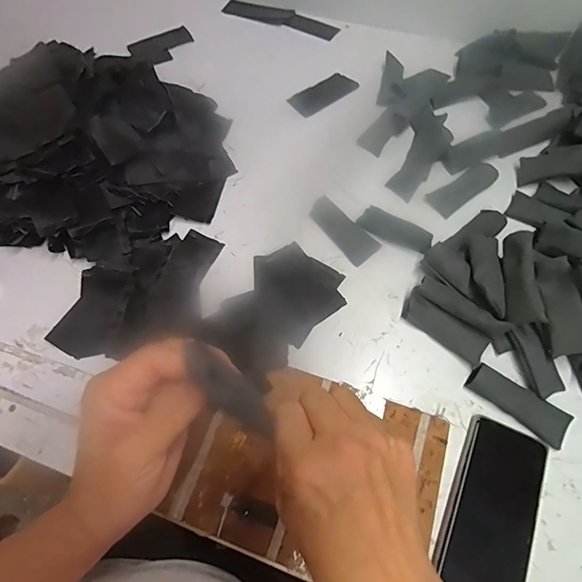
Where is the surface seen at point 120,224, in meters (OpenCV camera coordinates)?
(-0.224, -0.088, 0.513)

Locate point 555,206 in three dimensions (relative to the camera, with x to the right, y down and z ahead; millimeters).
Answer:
(358, -114, 528)

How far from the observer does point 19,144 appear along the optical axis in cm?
48.8

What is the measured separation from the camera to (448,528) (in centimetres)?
36.9

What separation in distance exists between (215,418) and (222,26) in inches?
29.09

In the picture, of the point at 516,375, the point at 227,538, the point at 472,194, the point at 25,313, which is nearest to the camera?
the point at 227,538

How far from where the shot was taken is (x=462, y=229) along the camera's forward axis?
1.729 feet

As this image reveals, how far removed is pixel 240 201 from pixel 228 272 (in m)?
0.120

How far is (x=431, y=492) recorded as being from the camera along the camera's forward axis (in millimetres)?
381

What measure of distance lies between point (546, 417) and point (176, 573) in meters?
0.401

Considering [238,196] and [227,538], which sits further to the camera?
[238,196]

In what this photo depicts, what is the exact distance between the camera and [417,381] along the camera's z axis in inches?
17.37

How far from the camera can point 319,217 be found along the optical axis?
540mm

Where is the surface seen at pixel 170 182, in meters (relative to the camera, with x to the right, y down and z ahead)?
(-0.168, -0.151, 0.542)

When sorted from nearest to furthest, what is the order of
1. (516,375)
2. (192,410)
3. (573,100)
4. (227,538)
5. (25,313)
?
(192,410) → (227,538) → (516,375) → (25,313) → (573,100)

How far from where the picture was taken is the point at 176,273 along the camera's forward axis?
0.500 metres

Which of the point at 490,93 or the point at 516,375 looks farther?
the point at 490,93

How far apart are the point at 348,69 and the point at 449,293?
0.471 meters

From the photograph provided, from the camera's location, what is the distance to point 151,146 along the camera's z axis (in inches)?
21.09

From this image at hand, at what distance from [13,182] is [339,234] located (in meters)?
0.422

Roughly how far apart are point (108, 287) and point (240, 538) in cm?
32.6

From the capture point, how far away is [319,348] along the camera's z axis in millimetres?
458

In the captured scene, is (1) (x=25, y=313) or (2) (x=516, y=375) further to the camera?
(1) (x=25, y=313)
